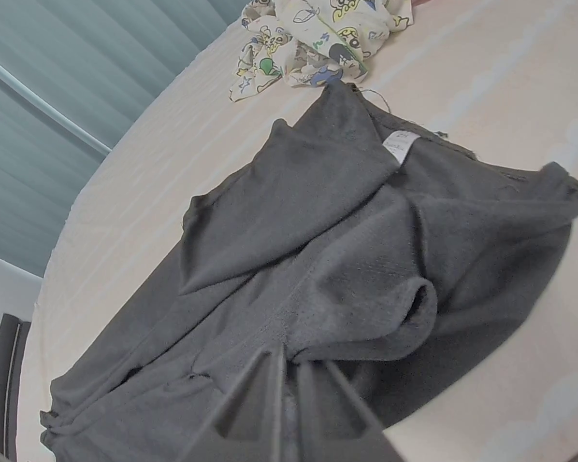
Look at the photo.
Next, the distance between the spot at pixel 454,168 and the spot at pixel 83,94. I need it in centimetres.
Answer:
174.1 centimetres
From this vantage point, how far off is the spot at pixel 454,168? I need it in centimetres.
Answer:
12.1 centimetres
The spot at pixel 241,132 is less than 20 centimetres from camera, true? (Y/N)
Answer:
N
